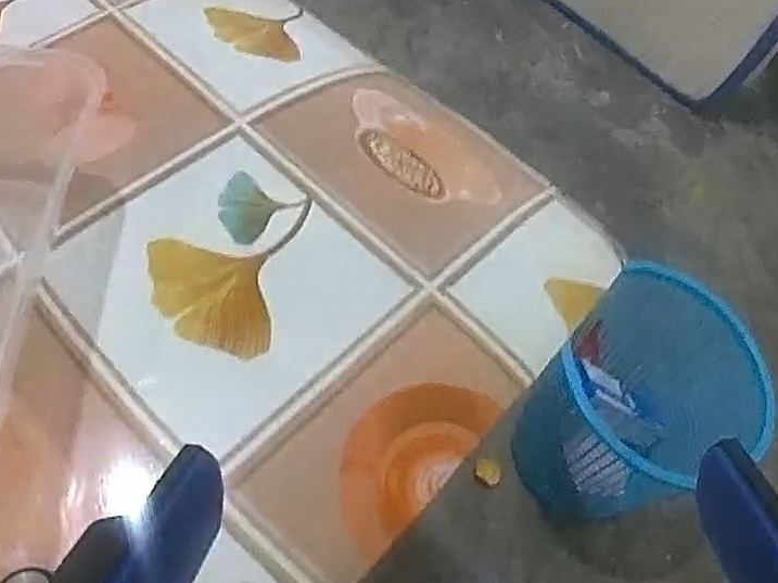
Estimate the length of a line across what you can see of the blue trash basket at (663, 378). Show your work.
Physical size ≈ 27.8 cm
Opposite edges: (572, 516), (733, 312)
Size in pixels = √((733 - 572)² + (516 - 312)²) = 260 px
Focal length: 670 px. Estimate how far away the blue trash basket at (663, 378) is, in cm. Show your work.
Distance = focal length · physical size / size in pixels = 670 · 27.8 / 260 = 71.6 cm
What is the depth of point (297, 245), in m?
0.22
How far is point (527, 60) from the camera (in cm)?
124.5
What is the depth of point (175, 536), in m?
0.09
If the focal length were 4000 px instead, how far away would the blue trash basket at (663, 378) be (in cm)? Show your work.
Distance = focal length · physical size / size in pixels = 4000 · 27.8 / 260 = 427.7 cm
